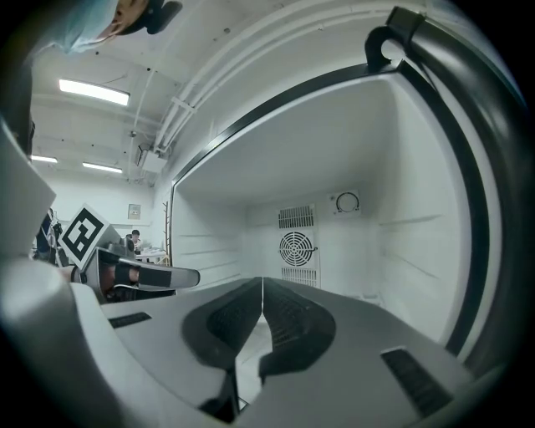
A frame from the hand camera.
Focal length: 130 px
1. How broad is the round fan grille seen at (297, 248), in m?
Around 0.079 metres.
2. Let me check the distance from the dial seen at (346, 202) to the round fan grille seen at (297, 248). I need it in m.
Around 0.145 metres.
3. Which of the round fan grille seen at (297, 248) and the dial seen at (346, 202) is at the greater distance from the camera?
The round fan grille.
